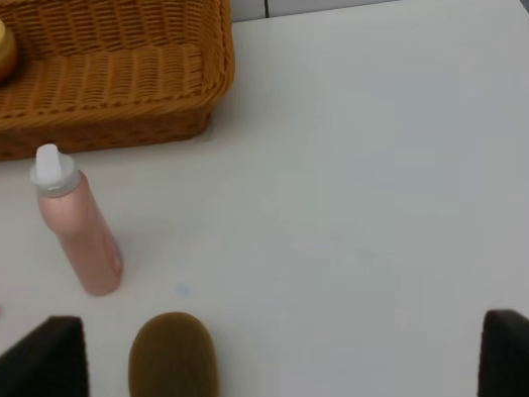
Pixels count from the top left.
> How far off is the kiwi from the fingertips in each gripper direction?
2.3 inches left; 6.5 inches down; 7.8 inches forward
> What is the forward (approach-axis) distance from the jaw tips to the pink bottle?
About 9.8 inches
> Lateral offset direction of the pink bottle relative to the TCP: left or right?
Left
